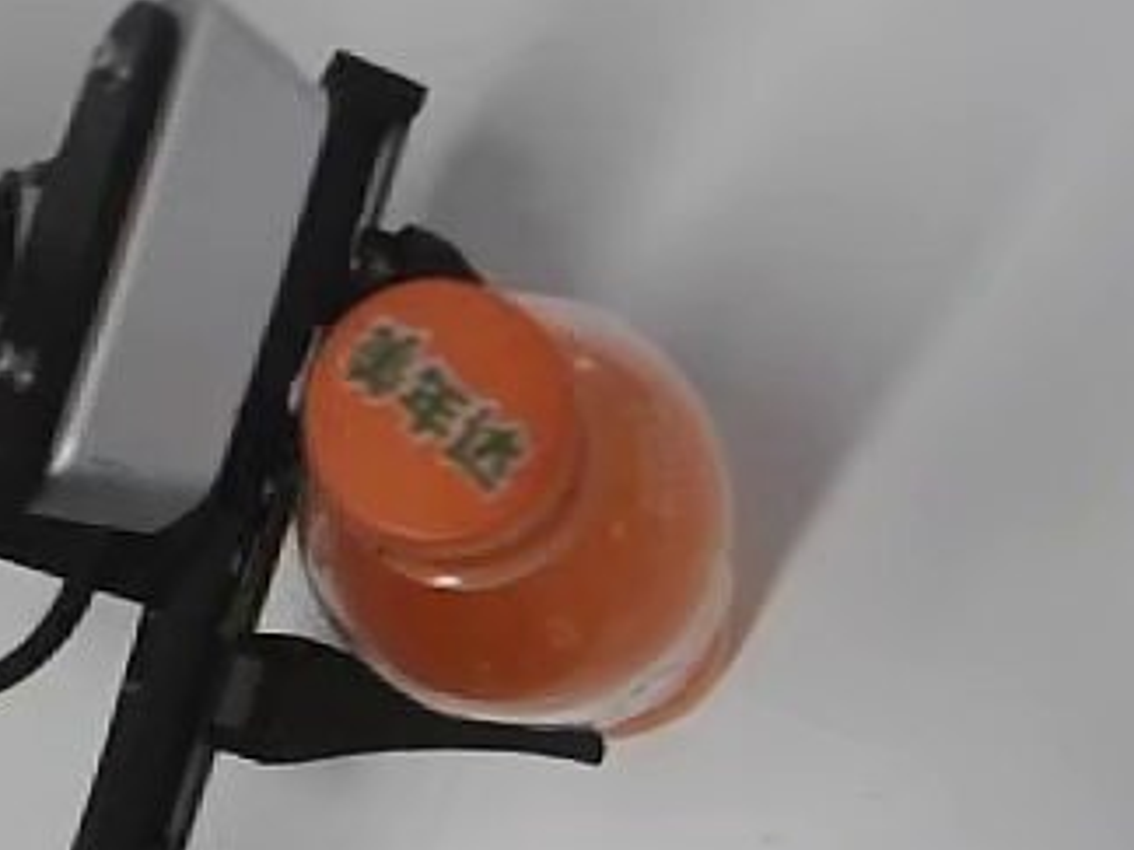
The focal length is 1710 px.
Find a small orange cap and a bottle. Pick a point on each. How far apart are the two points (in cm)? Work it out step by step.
Small orange cap: at (442, 418), depth ≈ 18.0 cm
Bottle: at (512, 522), depth ≈ 18.1 cm
Gap across the image ≈ 1.3 cm
Depth gap = 18.1 − 18.0 = 0.1 cm
Distance = √(gap across the image² + depth gap²) = √(1.3² + 0.1²) = 1.3 cm
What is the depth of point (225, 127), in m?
0.233
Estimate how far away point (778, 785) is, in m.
0.409
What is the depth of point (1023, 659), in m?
0.402
